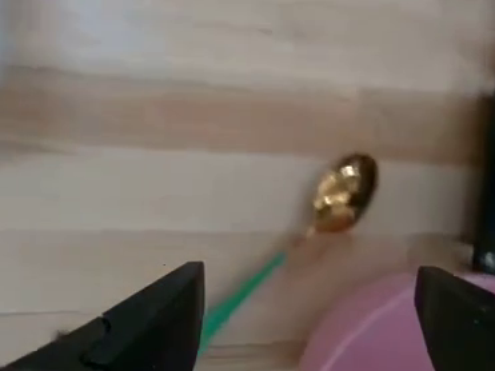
Question: Left or right of the claw is the green-handled spoon at x=343, y=191?
Answer: right

Question: What's the approach distance from the fingertips to the green-handled spoon at x=343, y=191 (mm)?
Answer: 147 mm

